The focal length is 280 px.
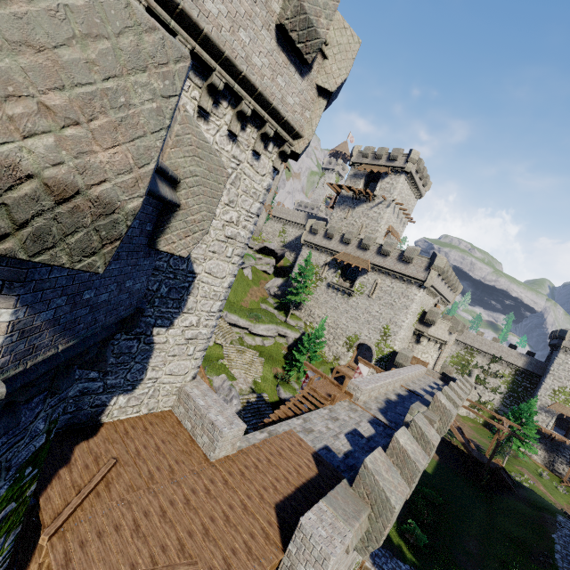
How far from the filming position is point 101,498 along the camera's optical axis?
6301 millimetres

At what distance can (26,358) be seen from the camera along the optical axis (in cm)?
281

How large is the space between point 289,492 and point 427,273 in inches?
1259

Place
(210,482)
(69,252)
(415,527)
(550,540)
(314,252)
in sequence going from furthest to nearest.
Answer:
1. (314,252)
2. (550,540)
3. (415,527)
4. (210,482)
5. (69,252)

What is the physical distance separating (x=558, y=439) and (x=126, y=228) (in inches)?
2817

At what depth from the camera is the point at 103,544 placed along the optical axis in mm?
5504

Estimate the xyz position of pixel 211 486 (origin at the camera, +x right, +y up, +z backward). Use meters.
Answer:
(-1.98, -5.44, -7.68)

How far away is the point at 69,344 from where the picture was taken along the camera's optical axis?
3461mm

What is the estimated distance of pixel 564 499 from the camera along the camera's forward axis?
1574 inches

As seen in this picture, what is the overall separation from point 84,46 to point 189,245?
3.75m

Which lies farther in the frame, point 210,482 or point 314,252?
point 314,252

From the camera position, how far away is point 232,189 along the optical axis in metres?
8.66

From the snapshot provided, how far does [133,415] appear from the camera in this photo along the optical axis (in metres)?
8.98

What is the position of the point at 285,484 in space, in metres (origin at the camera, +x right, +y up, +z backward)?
(0.01, -6.16, -8.77)

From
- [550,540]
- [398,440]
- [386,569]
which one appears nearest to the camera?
[398,440]

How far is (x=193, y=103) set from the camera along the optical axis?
7.02 meters

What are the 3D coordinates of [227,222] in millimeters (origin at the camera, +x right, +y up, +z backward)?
(-1808, 1976, -8969)

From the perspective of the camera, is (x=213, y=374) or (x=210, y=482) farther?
(x=213, y=374)

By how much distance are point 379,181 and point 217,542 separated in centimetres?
4889

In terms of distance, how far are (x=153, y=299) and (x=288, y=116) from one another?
6.80 m

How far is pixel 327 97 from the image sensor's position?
9.34 m

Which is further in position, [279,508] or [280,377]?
[280,377]

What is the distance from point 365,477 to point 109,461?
6.76 meters
